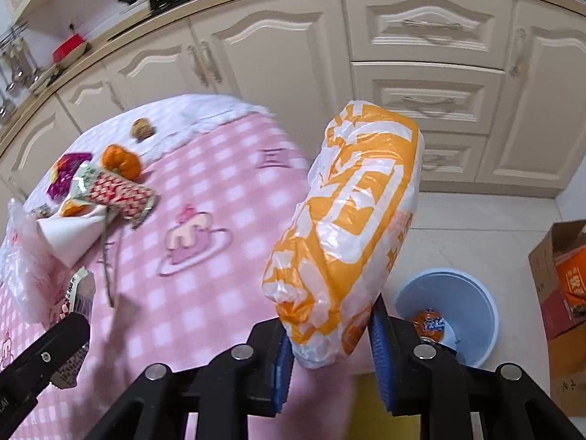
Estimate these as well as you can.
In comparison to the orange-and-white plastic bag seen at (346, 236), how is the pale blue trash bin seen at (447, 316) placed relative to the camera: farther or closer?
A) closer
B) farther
B
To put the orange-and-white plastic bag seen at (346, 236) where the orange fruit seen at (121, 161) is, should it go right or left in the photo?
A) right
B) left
B
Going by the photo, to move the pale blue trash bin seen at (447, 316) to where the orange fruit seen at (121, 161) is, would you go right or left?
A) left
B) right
A
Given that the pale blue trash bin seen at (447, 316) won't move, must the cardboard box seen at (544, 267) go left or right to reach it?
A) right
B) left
B
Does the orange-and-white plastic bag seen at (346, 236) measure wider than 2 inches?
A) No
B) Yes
A
